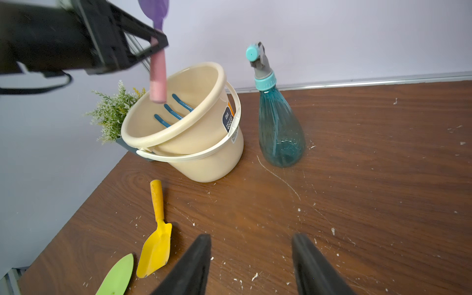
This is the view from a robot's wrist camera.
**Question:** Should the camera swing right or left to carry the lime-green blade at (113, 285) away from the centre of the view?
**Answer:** right

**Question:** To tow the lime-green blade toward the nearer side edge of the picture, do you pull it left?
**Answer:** yes

